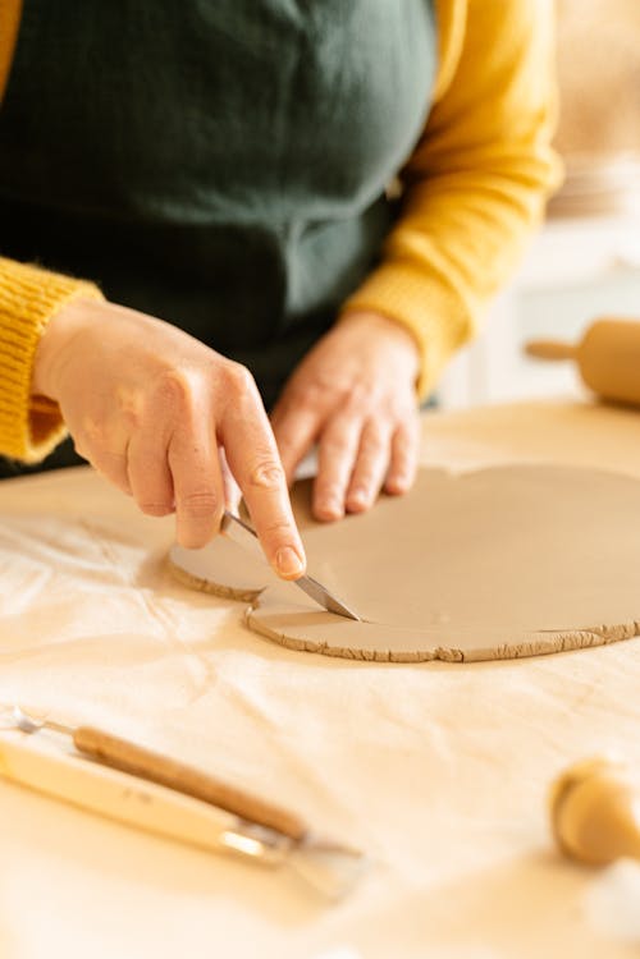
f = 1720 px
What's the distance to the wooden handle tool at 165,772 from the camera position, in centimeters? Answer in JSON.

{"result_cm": 75.7}

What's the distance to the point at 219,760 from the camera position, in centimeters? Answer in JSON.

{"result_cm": 80.3}

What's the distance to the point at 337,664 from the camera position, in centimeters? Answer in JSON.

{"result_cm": 89.5}

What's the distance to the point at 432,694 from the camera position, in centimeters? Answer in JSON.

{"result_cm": 85.4}

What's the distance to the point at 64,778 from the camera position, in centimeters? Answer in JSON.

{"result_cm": 77.2}

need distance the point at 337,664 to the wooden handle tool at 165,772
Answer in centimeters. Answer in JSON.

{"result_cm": 16.2}

